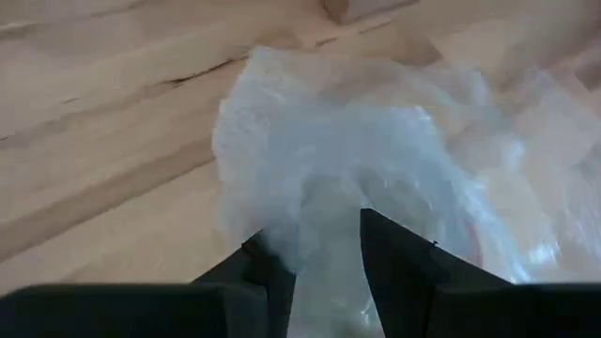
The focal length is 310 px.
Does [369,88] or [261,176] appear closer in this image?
[261,176]

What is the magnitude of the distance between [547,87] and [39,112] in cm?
46.2

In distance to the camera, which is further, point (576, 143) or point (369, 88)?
point (576, 143)

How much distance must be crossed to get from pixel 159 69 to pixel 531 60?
0.385 metres

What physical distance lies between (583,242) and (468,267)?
0.970 ft

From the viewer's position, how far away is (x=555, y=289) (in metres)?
0.035

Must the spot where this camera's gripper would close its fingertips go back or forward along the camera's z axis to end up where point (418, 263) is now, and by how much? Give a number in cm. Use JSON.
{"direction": "back", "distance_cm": 4.3}

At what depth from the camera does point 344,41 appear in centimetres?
28.1

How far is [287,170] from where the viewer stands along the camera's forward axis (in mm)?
226

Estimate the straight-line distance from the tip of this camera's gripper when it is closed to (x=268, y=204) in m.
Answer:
0.111

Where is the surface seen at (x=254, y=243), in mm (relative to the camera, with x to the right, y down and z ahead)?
(-12, 18, 76)

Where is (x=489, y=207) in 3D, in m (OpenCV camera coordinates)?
(0.158, 0.030, 0.256)

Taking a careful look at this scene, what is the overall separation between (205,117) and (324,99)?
96 mm

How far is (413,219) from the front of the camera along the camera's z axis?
0.235 meters

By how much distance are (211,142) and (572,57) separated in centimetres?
42.4

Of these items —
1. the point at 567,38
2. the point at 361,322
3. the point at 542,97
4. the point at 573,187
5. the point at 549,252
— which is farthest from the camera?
the point at 567,38

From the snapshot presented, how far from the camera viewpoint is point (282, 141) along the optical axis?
0.232 m

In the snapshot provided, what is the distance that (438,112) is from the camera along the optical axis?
27.8 centimetres

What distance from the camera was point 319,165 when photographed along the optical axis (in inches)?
9.10

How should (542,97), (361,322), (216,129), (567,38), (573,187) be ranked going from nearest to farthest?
(361,322)
(216,129)
(573,187)
(542,97)
(567,38)

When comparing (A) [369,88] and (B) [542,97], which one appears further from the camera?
(B) [542,97]

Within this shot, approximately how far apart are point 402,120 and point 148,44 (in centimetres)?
21.4

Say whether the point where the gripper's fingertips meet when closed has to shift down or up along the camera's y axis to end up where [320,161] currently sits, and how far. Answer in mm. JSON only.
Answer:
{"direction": "up", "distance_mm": 27}

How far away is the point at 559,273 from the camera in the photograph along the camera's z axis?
25.0 centimetres

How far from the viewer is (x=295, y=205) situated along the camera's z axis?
21.8 centimetres

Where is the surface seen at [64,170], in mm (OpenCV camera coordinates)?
(-151, -1, 190)

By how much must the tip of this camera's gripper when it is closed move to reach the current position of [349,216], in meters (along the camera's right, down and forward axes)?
(0.024, 0.014, 0.114)
